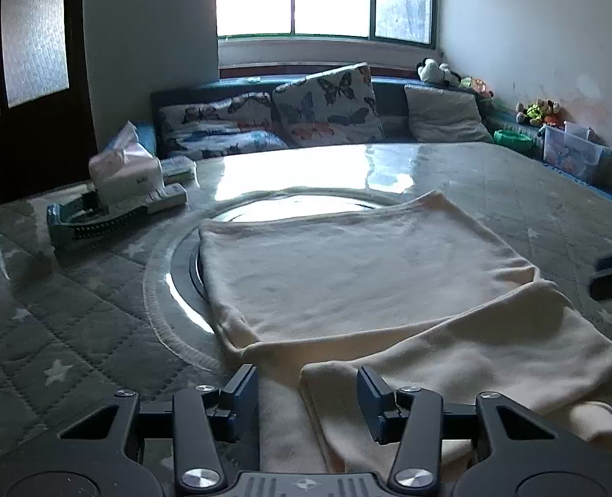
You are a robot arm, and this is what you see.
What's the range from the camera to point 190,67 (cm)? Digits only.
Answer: 187.6
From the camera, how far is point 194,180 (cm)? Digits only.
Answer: 51.0
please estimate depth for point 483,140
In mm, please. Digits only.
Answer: 2143
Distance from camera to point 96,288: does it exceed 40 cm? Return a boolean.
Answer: false
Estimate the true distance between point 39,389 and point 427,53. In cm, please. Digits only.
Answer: 354.2
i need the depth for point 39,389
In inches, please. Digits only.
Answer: 7.2
